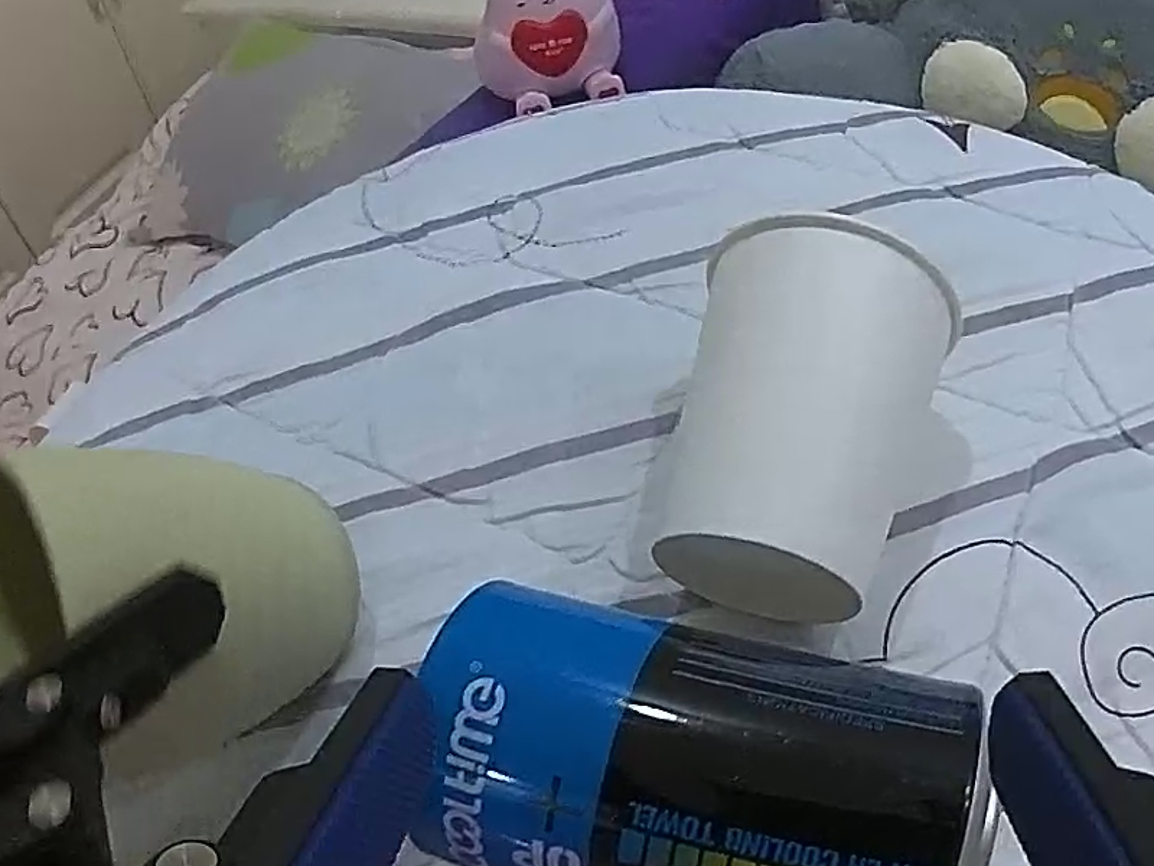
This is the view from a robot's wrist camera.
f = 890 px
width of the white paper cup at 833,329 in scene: 5.9 cm
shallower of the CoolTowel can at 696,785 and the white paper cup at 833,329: The CoolTowel can
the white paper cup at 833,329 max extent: 10.1 cm
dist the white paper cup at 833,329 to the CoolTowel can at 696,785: 11.1 cm
